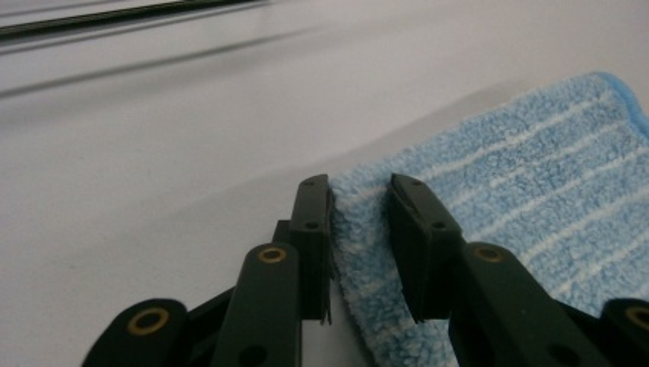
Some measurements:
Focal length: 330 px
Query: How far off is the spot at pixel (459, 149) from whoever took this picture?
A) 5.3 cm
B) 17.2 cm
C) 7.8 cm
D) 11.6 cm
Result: D) 11.6 cm
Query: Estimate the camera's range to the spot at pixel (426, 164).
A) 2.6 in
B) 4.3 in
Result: B) 4.3 in
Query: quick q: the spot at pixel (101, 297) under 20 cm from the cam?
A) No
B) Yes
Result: B) Yes
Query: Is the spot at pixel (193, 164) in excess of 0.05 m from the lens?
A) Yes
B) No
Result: A) Yes
